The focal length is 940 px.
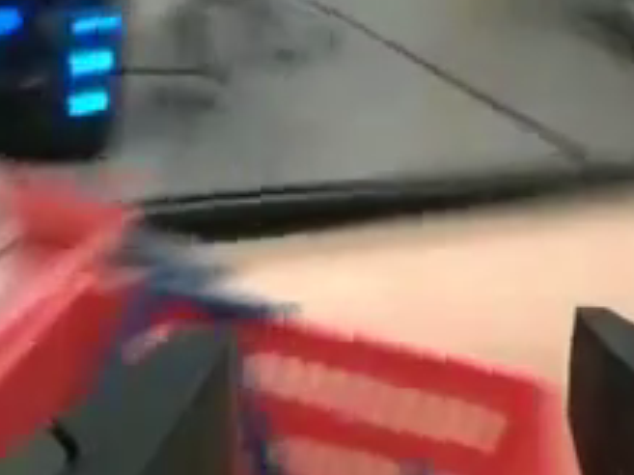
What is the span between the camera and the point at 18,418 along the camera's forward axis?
254 millimetres

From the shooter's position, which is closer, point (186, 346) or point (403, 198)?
point (186, 346)

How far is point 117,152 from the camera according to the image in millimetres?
2678

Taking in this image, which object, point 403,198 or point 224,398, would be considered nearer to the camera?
point 224,398

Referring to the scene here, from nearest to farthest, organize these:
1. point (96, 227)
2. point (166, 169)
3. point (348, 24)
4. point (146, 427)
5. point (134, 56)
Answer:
point (146, 427) → point (96, 227) → point (166, 169) → point (134, 56) → point (348, 24)

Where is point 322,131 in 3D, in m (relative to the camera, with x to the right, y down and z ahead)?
(0.020, -0.358, 3.151)

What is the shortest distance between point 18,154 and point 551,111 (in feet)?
7.18

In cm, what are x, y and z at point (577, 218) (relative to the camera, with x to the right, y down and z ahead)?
(16.0, -1.2, 57.7)

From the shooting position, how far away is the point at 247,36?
3.68 metres

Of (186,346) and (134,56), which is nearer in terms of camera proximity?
(186,346)

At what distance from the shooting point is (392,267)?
47.0 cm

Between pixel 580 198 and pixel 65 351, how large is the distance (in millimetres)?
414

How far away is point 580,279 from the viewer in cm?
49.9

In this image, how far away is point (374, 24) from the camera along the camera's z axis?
4050 millimetres

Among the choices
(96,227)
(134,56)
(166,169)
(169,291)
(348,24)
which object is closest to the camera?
(169,291)

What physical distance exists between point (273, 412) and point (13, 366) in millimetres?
85

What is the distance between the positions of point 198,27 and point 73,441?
11.401 ft

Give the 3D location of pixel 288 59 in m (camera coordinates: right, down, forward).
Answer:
(-0.117, -0.720, 3.757)

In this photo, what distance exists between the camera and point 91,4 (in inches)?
97.80

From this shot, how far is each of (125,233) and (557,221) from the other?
322 millimetres

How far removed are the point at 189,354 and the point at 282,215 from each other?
0.38m

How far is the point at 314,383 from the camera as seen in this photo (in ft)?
0.96

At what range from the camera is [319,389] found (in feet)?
0.96
